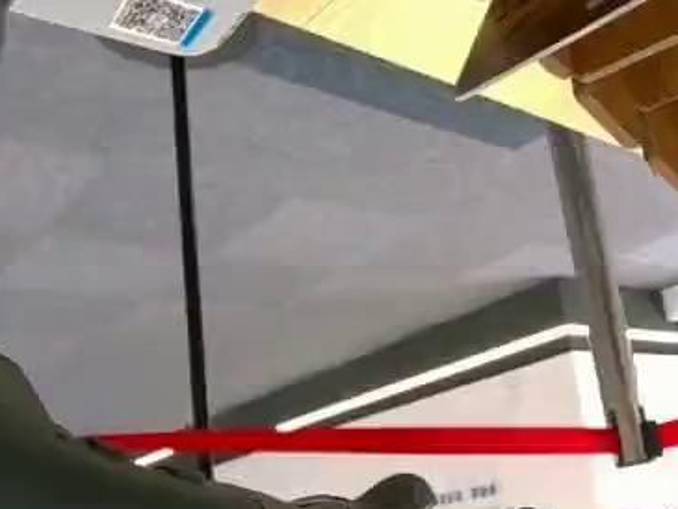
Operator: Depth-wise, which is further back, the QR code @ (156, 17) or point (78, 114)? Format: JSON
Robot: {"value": "point (78, 114)"}
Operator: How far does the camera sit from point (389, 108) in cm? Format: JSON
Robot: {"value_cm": 186}
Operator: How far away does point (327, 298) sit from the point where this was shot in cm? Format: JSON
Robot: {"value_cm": 317}
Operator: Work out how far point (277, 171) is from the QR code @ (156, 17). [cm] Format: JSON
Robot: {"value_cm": 188}
